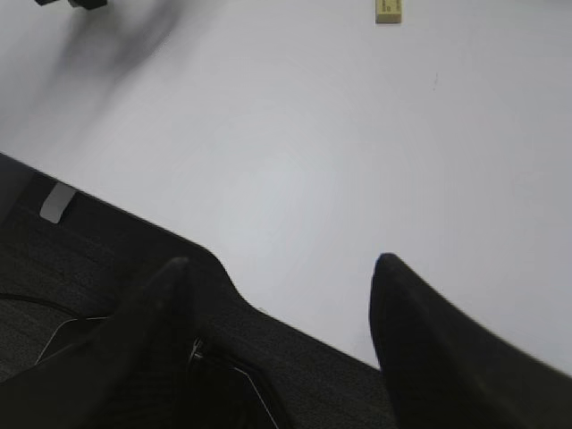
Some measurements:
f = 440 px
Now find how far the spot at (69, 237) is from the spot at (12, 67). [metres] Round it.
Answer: 0.73 metres
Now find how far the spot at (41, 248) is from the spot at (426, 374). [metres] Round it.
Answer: 1.16 metres
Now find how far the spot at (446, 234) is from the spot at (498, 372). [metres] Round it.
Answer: 0.27 metres
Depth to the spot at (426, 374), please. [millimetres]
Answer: 81 millimetres
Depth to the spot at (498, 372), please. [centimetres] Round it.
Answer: 7 centimetres
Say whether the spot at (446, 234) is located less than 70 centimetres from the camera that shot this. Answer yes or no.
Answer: yes
